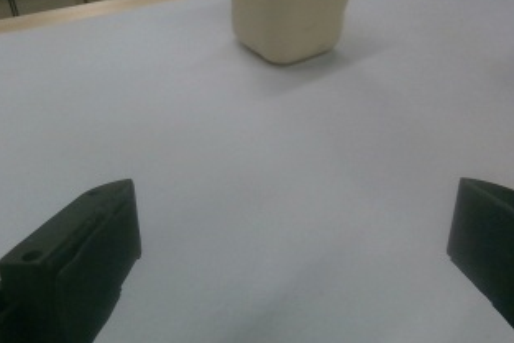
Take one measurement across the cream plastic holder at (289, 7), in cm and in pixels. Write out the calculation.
Actual size ≈ 9.4 cm
Opposite edges: (232, 19), (342, 19)
Size in the image = 342 - 232 = 110 px
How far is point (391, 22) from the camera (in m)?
0.380
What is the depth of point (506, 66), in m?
0.318
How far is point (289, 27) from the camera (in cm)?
27.6
